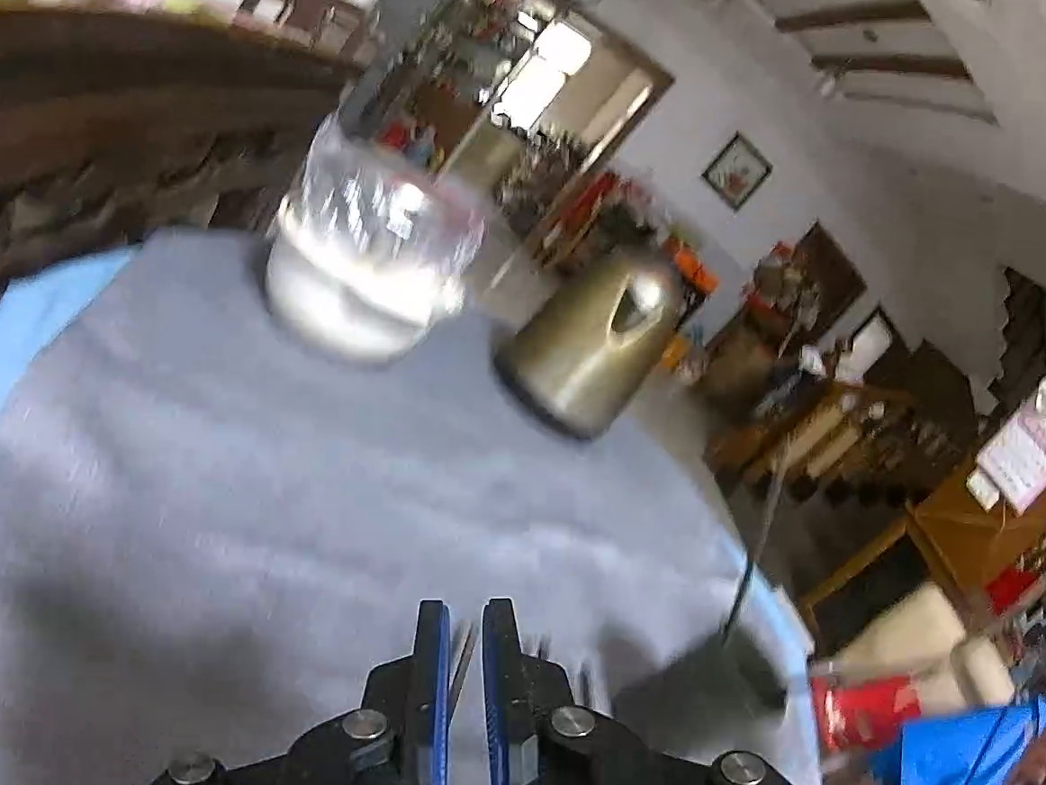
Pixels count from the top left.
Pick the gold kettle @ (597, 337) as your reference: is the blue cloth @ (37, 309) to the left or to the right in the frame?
left
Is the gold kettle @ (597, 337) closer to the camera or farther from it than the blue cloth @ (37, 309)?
farther
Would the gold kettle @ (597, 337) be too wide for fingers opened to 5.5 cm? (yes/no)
yes
